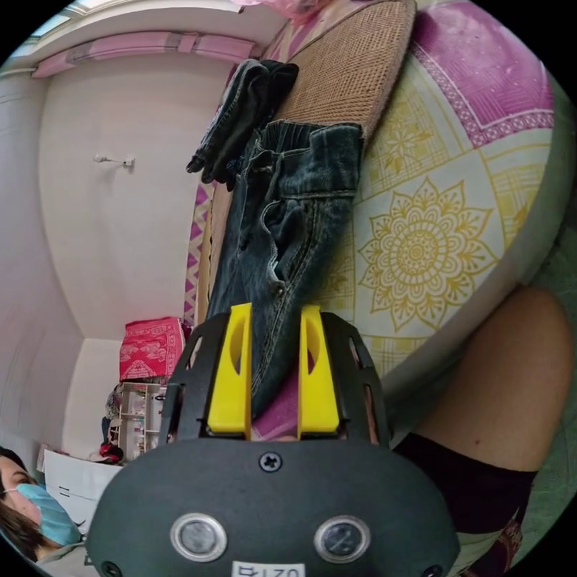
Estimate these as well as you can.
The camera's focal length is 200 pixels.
Input: Quick one: depth of the spot at pixel (171,261)?
Output: 7.1 ft
Input: Quick one: depth of the spot at pixel (343,142)?
Output: 0.4 ft
Input: Quick one: depth of the spot at pixel (388,187)?
Output: 0.4 ft
Input: Quick one: depth of the spot at pixel (377,261)?
Output: 0.5 ft
Input: Quick one: depth of the spot at pixel (130,426)?
Output: 5.9 ft
Input: Quick one: depth of the spot at pixel (141,398)?
Output: 7.0 ft
Input: I want to know how far the spot at pixel (195,145) is from the camera.
Output: 4.9 ft
